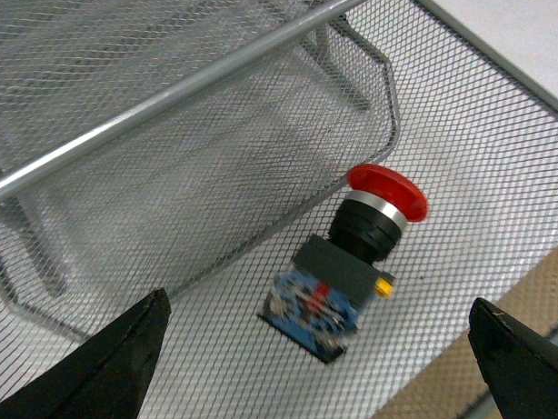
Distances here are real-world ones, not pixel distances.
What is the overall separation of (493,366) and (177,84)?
0.118 metres

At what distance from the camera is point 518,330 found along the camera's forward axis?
0.082 meters

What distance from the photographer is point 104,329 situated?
81 mm

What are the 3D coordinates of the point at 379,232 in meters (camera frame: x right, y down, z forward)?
(0.037, 0.008, 0.134)

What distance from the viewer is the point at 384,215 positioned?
0.135 m

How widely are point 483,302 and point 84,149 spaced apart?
12.3 cm

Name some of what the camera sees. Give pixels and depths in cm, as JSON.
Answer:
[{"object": "button", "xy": [346, 260], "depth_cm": 12.9}]

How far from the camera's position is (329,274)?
127 mm

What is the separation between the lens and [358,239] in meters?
0.135

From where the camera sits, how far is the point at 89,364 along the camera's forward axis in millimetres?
70

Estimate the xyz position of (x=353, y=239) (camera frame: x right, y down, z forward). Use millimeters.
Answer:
(28, 11, 136)

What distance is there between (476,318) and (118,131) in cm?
11.7

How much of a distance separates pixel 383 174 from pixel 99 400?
11.5cm

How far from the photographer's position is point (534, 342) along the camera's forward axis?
0.078m

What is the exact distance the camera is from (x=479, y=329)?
3.67 inches
